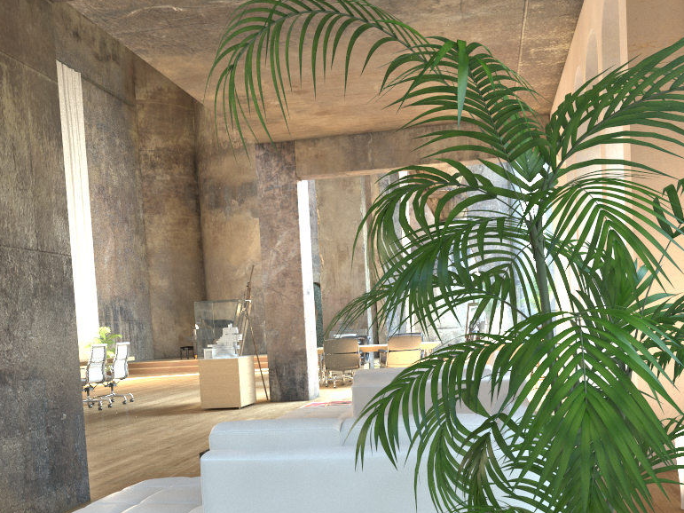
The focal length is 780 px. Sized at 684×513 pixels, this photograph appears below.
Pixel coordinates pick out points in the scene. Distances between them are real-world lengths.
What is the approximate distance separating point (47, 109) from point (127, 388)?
1268cm

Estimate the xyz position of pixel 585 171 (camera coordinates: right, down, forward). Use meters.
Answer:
(2.52, -0.86, 8.30)

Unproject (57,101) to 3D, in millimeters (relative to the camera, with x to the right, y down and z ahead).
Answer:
(-1849, -987, 5295)

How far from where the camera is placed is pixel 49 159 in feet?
16.8

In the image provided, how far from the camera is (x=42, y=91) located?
5127 mm

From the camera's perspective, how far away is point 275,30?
6.40 ft

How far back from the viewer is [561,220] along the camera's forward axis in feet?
4.98

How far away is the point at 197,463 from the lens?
6329mm

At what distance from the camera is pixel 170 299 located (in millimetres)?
26919

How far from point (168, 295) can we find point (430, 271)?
85.0 ft

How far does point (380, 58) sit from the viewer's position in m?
8.57

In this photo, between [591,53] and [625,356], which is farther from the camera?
[591,53]

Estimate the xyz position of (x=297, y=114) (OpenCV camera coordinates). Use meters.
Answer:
(-0.57, -1.80, 10.54)

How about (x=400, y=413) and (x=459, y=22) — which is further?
(x=459, y=22)

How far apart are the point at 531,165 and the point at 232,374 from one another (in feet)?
30.8

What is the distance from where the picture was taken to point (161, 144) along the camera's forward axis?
90.0 feet

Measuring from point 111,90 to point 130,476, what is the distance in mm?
21481

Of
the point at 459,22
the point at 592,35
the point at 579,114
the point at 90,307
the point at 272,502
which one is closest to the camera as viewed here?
the point at 579,114

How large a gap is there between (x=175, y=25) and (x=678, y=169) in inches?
179

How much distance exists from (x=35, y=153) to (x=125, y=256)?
20862 mm

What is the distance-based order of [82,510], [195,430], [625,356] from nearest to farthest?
[625,356]
[82,510]
[195,430]

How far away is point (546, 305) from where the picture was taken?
1.77 metres

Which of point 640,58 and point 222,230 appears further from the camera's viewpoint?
point 222,230
